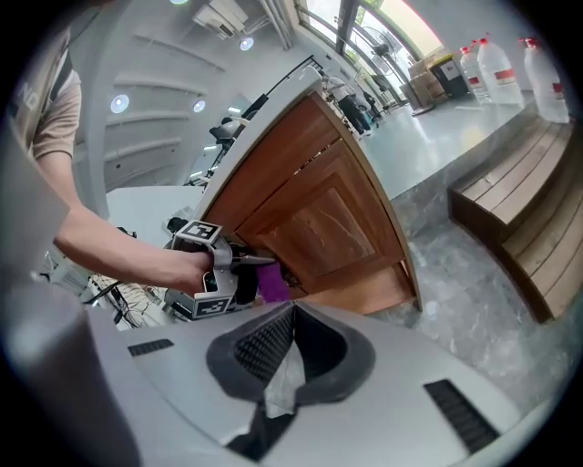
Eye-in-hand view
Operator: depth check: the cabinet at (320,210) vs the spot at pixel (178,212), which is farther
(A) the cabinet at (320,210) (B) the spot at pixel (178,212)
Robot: (B)
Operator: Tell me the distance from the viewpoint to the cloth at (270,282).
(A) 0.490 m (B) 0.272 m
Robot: (B)
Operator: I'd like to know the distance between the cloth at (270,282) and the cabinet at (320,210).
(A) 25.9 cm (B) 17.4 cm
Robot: (B)
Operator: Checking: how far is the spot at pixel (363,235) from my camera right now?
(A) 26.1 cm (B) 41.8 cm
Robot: (A)
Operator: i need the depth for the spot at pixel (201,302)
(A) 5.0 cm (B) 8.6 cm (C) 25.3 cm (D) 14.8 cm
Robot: (D)
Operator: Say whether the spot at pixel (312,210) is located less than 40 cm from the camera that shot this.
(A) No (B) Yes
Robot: (B)
